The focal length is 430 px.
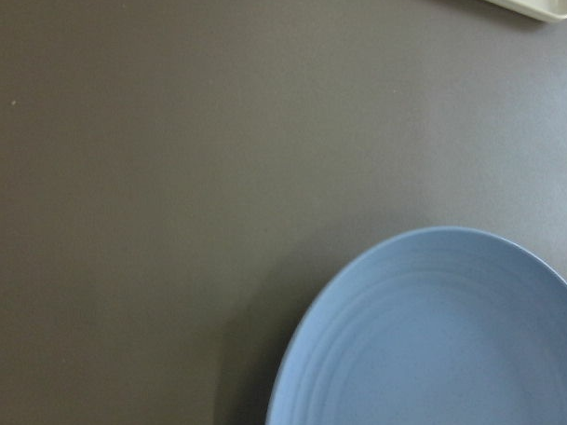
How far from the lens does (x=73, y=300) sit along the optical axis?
196 mm

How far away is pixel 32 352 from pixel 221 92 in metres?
0.159

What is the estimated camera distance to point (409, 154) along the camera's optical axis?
11.09 inches

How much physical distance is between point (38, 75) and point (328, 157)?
15.8 cm

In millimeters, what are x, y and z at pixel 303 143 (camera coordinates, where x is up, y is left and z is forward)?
(41, -12, 256)

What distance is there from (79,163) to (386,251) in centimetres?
15.9

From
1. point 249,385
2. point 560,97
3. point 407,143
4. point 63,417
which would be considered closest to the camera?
point 63,417

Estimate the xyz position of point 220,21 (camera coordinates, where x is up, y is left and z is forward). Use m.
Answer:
(0.111, 0.037, 0.254)

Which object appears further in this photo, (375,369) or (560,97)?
(560,97)

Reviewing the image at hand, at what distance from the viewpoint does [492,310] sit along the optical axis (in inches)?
10.55

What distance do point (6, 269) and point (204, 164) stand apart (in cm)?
10.3

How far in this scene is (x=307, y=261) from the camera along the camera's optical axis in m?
0.240

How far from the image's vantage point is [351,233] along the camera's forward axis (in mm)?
254

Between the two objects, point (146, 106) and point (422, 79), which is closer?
point (146, 106)

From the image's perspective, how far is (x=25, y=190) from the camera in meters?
0.199

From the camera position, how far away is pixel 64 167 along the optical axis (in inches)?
8.14

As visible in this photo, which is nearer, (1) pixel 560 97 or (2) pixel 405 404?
(2) pixel 405 404

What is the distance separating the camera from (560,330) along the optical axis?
27.1cm

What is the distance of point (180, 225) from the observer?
8.67 inches

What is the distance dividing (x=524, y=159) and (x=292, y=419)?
9.77 inches

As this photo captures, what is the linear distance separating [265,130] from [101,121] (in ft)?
0.285

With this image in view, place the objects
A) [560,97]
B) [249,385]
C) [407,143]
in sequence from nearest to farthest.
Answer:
[249,385]
[407,143]
[560,97]

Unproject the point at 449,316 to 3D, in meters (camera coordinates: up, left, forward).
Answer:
(-0.062, -0.099, 0.259)
